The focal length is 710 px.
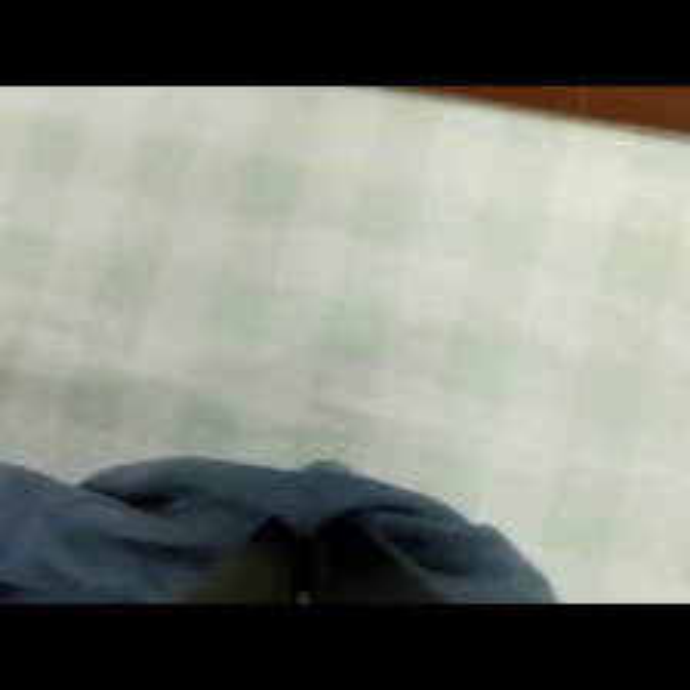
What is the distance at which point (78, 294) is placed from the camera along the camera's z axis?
1.571 ft

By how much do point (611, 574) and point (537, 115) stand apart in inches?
11.37

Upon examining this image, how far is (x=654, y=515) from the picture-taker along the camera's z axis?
413 mm

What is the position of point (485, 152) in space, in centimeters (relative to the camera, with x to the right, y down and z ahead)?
(11.9, -14.9, 45.4)

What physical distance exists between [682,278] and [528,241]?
0.303ft

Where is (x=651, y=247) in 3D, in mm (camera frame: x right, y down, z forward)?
(215, -83, 432)

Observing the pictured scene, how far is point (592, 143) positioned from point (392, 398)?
205mm

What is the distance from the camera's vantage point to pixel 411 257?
0.452 metres

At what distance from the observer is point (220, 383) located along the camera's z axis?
45.7 centimetres

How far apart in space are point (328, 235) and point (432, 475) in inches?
6.63

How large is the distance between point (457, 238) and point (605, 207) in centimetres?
9.1

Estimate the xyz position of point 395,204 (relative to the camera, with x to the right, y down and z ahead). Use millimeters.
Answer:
(62, -116, 457)

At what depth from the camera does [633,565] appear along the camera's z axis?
411mm

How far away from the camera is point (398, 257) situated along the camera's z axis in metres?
0.453

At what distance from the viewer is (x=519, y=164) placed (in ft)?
1.477

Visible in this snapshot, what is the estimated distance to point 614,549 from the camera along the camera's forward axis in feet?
1.357

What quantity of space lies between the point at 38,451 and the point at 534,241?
0.347m

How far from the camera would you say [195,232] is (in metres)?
0.474
